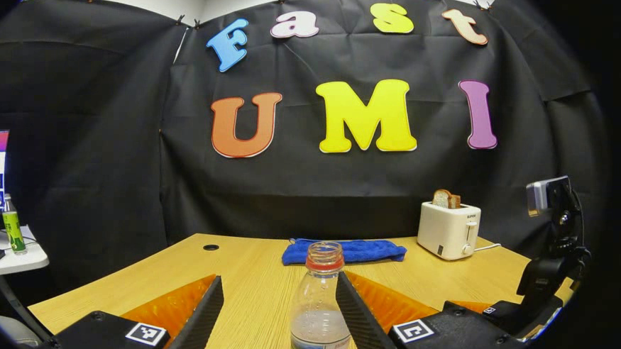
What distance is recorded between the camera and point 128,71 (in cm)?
63.7

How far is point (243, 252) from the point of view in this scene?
590 millimetres

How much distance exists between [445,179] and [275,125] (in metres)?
0.618

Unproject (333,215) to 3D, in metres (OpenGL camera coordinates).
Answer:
(0.076, -0.145, -0.701)

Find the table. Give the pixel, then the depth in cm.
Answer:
(248, 265), 50.4 cm

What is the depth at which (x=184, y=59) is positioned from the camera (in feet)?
2.771

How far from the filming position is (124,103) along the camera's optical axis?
0.642m

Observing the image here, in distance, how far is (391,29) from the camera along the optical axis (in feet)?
2.303

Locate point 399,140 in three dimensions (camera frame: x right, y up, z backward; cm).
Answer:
(29.1, 12.5, -68.8)

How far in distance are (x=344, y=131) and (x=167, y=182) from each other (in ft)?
2.357

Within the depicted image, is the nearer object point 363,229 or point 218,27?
point 363,229

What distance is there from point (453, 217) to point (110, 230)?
1.090m

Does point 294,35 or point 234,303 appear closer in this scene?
point 234,303

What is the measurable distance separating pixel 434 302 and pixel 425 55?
89.8 cm

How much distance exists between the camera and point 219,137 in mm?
786

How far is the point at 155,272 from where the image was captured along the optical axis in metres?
0.383

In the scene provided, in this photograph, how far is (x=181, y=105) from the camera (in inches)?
32.03

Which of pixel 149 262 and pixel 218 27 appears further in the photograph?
pixel 218 27
